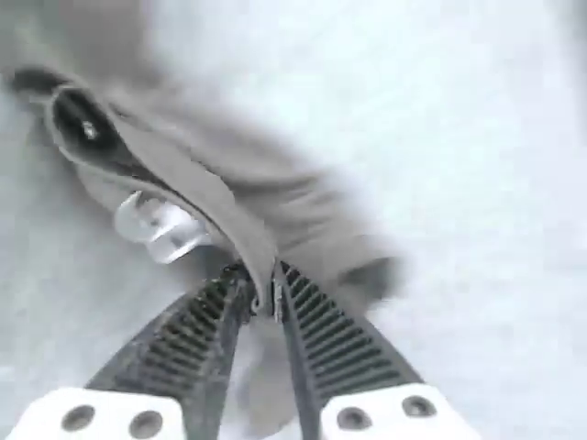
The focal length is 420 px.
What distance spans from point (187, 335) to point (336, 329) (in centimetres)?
2.6

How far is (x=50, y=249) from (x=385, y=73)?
266 mm

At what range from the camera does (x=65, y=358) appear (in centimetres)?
25.2

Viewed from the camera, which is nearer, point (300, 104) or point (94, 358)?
point (94, 358)

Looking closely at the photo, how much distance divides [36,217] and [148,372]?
223mm

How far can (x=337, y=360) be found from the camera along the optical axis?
0.07 m

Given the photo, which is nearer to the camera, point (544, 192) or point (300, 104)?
point (300, 104)

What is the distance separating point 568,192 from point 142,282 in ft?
1.30

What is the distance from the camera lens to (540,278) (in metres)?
0.39

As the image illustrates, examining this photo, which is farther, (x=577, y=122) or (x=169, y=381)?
(x=577, y=122)

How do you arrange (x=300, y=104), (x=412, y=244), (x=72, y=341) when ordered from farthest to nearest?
1. (x=412, y=244)
2. (x=300, y=104)
3. (x=72, y=341)

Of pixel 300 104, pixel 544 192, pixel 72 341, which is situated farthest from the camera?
pixel 544 192

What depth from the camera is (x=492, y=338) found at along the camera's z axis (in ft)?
1.23

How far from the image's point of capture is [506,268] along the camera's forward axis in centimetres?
37.9

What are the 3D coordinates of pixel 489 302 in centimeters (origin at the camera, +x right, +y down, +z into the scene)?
(17.8, 7.8, 37.2)

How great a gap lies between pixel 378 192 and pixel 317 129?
7.0 centimetres

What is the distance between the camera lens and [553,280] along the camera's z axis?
1.313 feet

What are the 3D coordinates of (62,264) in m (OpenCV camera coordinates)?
(-0.135, 0.030, 0.250)

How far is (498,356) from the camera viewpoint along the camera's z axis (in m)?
0.38

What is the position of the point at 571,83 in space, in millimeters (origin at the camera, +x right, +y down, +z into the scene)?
(275, -127, 405)

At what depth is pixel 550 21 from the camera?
39.4cm

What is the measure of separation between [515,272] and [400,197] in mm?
142

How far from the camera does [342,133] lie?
1.034 ft
